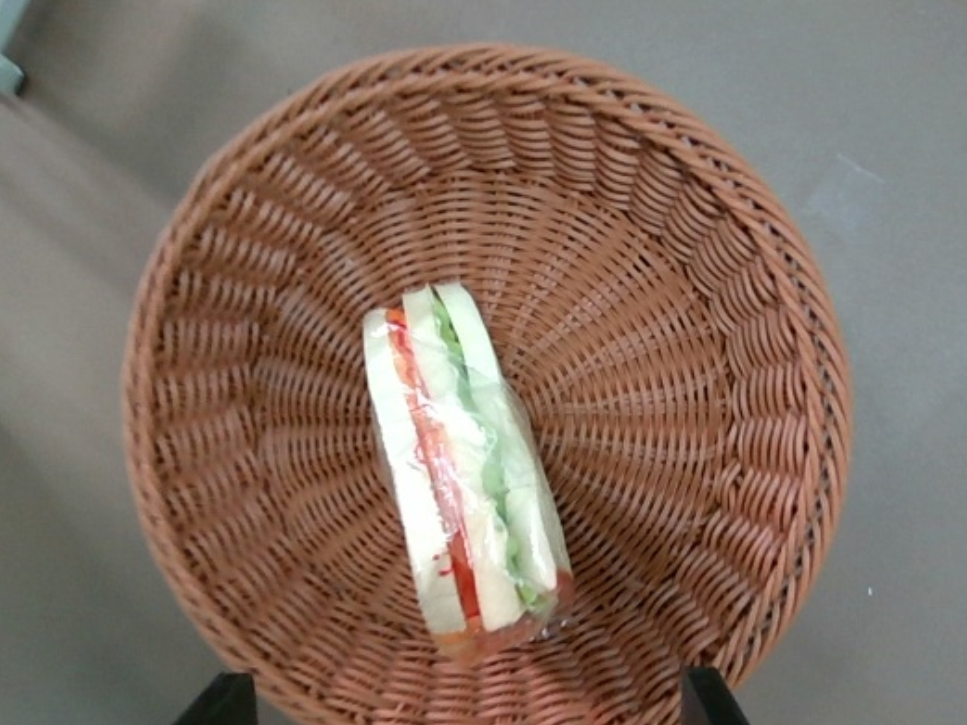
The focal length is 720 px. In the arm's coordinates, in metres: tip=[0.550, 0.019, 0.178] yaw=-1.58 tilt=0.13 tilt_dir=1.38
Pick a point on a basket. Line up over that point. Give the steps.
Basket: pixel (646, 286)
Spot straight below the gripper: (502, 556)
Error right in the image ≈ 0.049 m
Error up in the image ≈ 0.085 m
Image right, in the arm's axes = (cos(yaw), sin(yaw)) = (cos(-1.58), sin(-1.58)) = (-0.009, -1.000)
Image up, in the arm's axes = (-sin(yaw), cos(yaw)) = (1.000, -0.009)
Move = error right × image right + error up × image up = 0.049 × (-0.009, -1.000) + 0.085 × (1.000, -0.009) = (0.085, -0.050) m
New position = tip + move = (0.550, 0.019) + (0.085, -0.050) = (0.635, -0.031) m
Length of the move = √(0.085² + (-0.050)²) = 0.099 m
Already lined up (within 0.02 m)? 0.099 ≥ 0.02, so no
